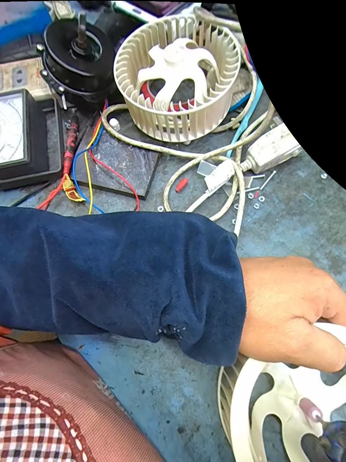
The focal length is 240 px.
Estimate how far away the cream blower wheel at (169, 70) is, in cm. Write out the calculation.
Endpoints: (177, 15), (177, 142)
True size ≈ 16.1 cm
Size in pixels = 142 - 15 = 127 px
Depth = focal length · true size / size in pixels = 240 · 16.1 / 127 = 30.4 cm
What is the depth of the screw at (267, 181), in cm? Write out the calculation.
Endpoints: (276, 170), (260, 190)
True size ≈ 3.2 cm
Size in pixels = √((276 - 260)² + (190 - 170)²) = 26 px
Depth = focal length · true size / size in pixels = 240 · 3.2 / 26 = 29.5 cm
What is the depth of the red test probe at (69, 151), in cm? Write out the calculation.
Endpoints: (74, 122), (65, 174)
True size ≈ 6.8 cm
Size in pixels = √((74 - 65)² + (174 - 122)²) = 53 px
Depth = focal length · true size / size in pixels = 240 · 6.8 / 53 = 30.8 cm
